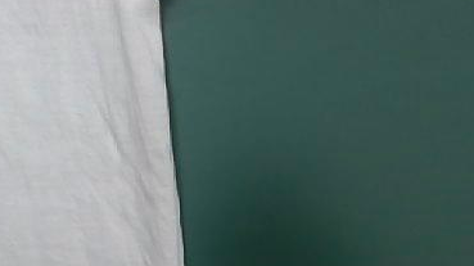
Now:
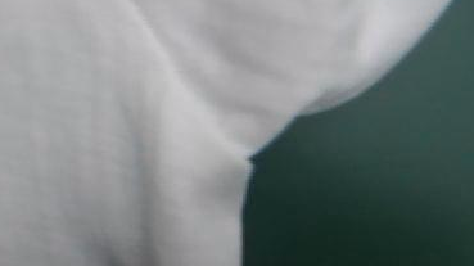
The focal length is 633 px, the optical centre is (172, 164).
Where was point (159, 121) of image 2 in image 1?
[123, 8]
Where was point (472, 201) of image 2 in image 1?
[239, 22]
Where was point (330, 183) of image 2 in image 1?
[187, 23]
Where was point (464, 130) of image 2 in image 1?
out of view
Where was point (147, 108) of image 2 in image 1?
[118, 5]
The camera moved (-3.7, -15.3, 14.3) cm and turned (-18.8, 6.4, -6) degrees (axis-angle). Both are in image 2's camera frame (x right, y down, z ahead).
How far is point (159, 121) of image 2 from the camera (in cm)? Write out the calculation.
In image 1: (123, 8)
Lens distortion: small
With the camera's turn undone = (123, 8) rotated by (18.8, -6.4, 6) degrees = (69, -255)
Parallax in y = -255 - 121 = -376 px
Pixels from centre = -255 - 164 = -419 px
Depth = (focal length * move down - pixels from centre * move ahead) / parallax = (633 * (-15.3) - (-419) * 14.3) / (-376) = (-9684.9 - (-5991.7)) / (-376) = -3693.2 / (-376) = 9.8 cm
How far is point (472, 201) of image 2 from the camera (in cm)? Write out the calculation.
In image 1: (239, 22)
Lens distortion: small
With the camera's turn undone = (239, 22) rotated by (18.8, -6.4, 6) degrees = (200, -215)
Parallax in y = -215 - 201 = -416 px
Pixels from centre = -215 - 164 = -379 px
Depth = (focal length * move down - pixels from centre * move ahead) / parallax = (633 * (-15.3) - (-379) * 14.3) / (-416) = (-9684.9 - (-5419.7)) / (-416) = -4265.2 / (-416) = 10.3 cm
